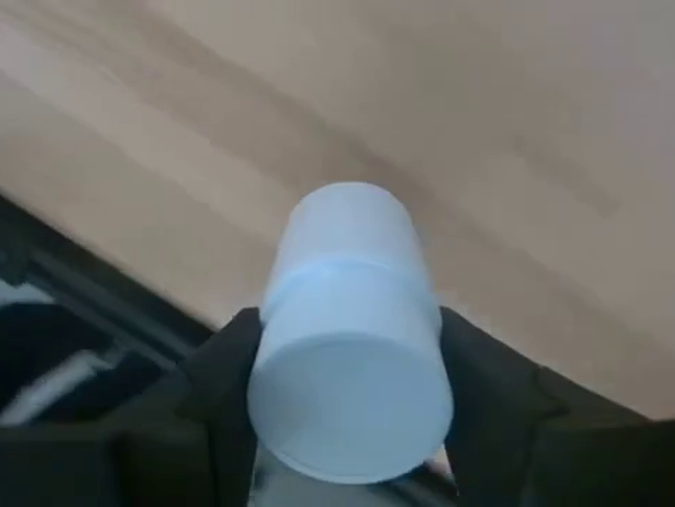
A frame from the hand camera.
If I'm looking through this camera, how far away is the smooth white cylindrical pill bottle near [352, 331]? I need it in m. Roughly 0.070m from the viewpoint.
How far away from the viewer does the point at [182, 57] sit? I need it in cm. Maybe 14.0cm.
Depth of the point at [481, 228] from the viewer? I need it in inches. 6.0in or so.
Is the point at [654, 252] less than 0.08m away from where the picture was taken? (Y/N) N.
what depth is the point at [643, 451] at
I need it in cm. I'd say 4.8cm.
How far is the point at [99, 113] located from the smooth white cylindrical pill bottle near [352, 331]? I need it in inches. Somewhere around 5.2in.
